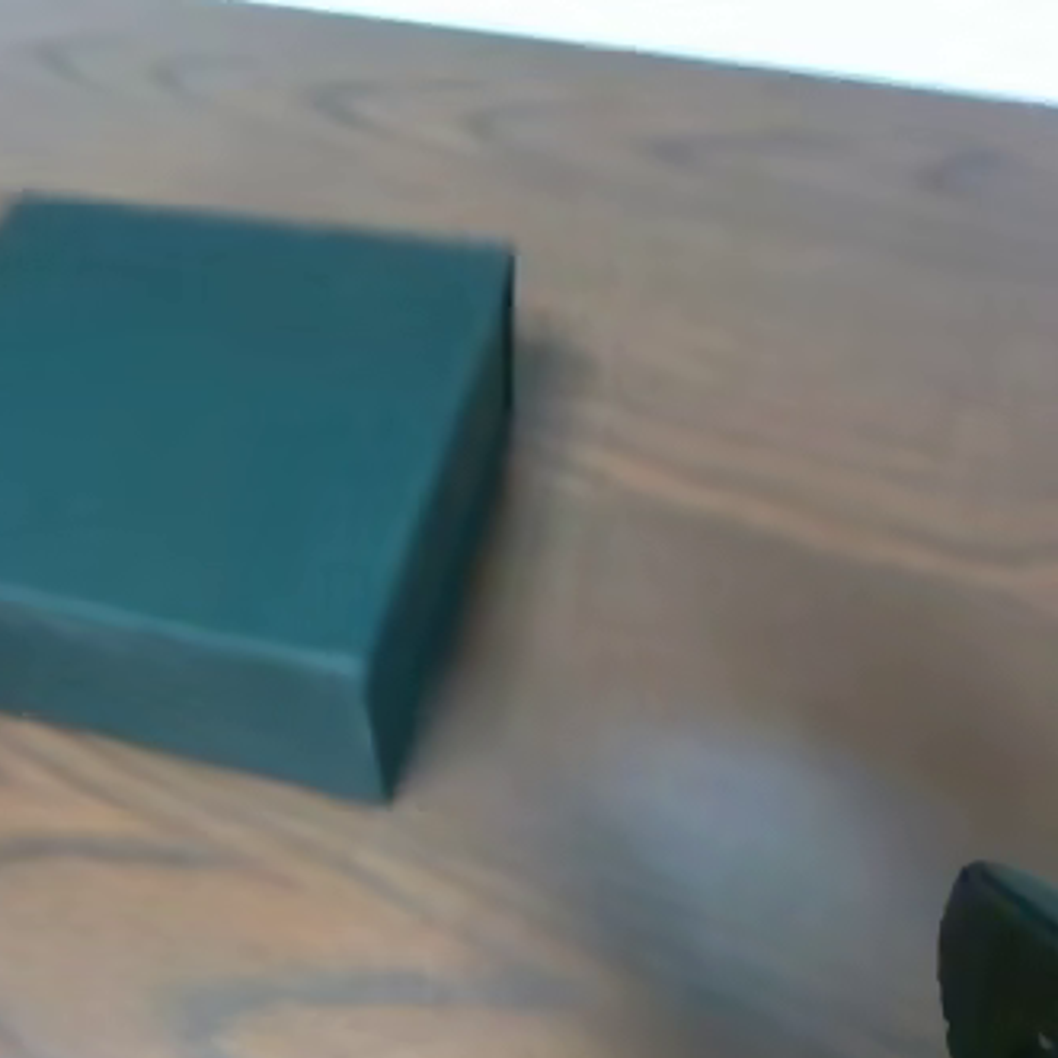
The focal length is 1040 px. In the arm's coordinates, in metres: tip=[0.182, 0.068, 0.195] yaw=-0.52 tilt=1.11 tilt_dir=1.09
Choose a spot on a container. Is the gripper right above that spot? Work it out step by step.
Container: pixel (161, 465)
Going straight down, the gripper lands: below the image
Offset right in the image ≈ -0.090 m
Offset up in the image ≈ 0.185 m
Image right, in the arm's axes = (cos(yaw), sin(yaw)) = (cos(-0.52), sin(-0.52)) = (0.868, -0.497)
Image up, in the arm's axes = (-sin(yaw), cos(yaw)) = (0.497, 0.868)
Move = offset right × image right + offset up × image up = -0.090 × (0.868, -0.497) + 0.185 × (0.497, 0.868) = (0.014, 0.205) m
Goal = tip + move = (0.182, 0.068) + (0.014, 0.205) = (0.196, 0.273) m
Distance to move = √(0.014² + 0.205²) = 0.205 m
Lined up (within 0.02 m)? 0.205 ≥ 0.02, so no
